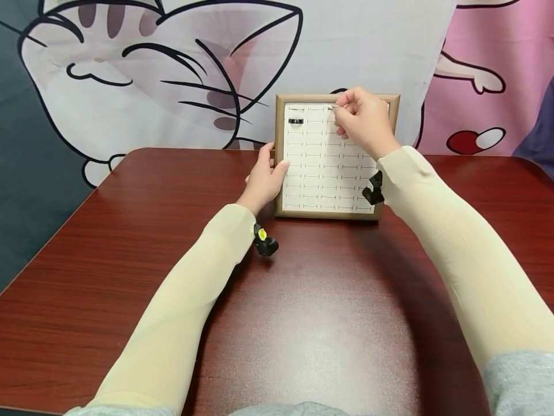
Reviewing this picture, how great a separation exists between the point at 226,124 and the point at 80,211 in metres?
0.375

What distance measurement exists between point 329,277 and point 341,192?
0.544ft

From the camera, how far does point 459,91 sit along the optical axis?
0.544 meters

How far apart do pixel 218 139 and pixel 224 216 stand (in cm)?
37.0

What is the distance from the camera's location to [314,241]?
0.485 m

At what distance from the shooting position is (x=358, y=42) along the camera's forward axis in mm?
491

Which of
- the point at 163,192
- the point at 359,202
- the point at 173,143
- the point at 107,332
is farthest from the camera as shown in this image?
the point at 173,143

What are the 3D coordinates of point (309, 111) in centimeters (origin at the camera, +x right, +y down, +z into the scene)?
(5.4, -17.7, 44.5)

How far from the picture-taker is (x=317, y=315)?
0.384 meters

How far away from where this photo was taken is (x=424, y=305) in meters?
0.395

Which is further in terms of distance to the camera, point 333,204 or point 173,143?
point 173,143

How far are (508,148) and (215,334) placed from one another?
77.1cm

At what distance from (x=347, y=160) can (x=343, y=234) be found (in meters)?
0.148

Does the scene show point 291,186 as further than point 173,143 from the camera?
No

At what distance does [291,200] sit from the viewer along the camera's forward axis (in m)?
0.498

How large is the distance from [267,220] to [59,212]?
0.419 meters

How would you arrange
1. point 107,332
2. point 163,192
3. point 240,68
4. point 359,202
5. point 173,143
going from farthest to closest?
point 173,143, point 163,192, point 240,68, point 359,202, point 107,332

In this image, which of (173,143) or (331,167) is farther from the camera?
(173,143)

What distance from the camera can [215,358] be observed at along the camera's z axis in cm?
35.0

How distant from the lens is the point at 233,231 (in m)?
0.375

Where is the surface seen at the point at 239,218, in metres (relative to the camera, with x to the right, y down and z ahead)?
(-0.054, 0.017, 0.384)

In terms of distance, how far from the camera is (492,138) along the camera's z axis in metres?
0.620

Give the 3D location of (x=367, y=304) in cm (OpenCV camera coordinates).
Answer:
(13.2, 15.6, 39.3)
